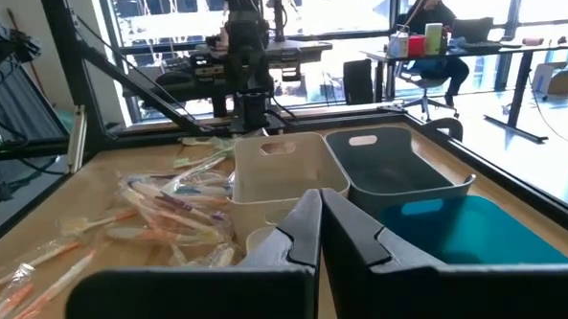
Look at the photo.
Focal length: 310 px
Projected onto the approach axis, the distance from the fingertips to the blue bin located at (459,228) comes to 19.2 cm.
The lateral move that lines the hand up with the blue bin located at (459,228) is 17.1 cm right.
